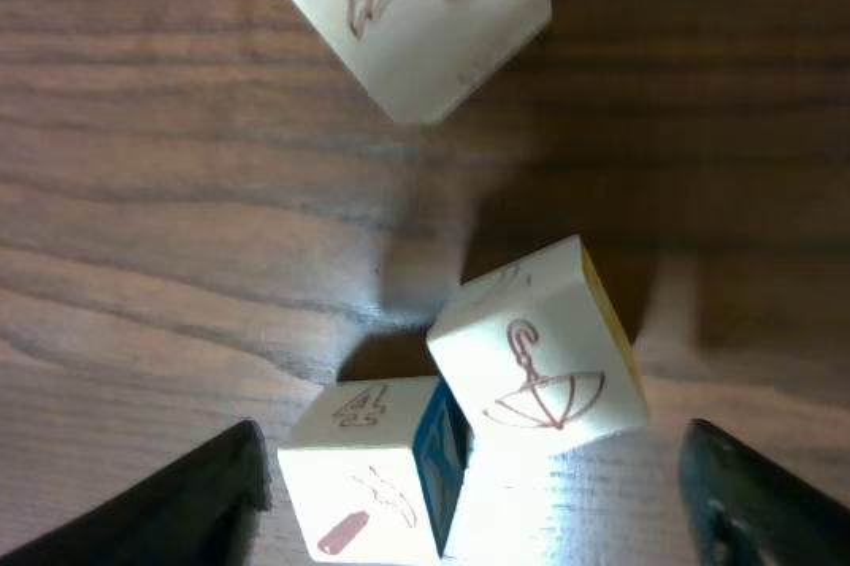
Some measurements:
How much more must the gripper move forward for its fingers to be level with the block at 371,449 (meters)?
I'd say 0.006m.

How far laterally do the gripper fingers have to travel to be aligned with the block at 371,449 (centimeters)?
It's 1.8cm to the left.

